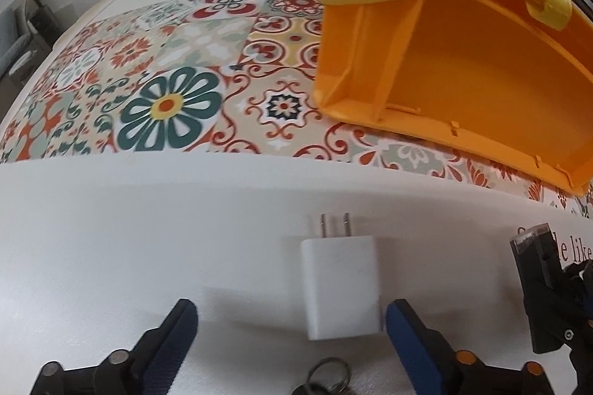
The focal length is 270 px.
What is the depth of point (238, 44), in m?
0.21
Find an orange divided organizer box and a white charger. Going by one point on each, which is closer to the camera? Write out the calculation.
Orange divided organizer box: at (457, 39), depth ≈ 9.2 cm
White charger: at (339, 267), depth ≈ 12.0 cm
Depths: 9.2 < 12.0
Closer to the camera: orange divided organizer box
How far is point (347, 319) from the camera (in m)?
0.11
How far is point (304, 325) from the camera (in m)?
0.13
